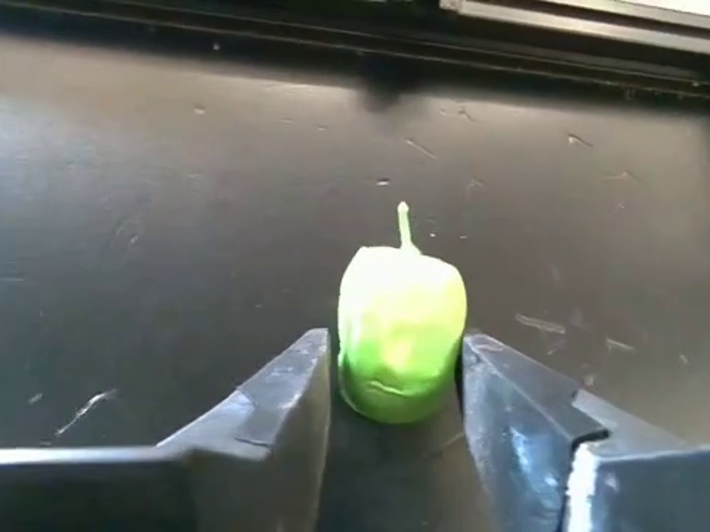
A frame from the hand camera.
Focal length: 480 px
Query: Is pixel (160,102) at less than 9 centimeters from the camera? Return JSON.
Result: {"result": false}
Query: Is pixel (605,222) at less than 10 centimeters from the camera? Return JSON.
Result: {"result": false}
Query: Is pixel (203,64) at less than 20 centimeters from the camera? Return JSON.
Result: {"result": true}
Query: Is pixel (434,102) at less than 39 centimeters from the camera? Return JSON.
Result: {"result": true}
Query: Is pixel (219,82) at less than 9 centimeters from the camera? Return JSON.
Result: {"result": false}
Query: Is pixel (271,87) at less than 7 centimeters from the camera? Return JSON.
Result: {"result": false}
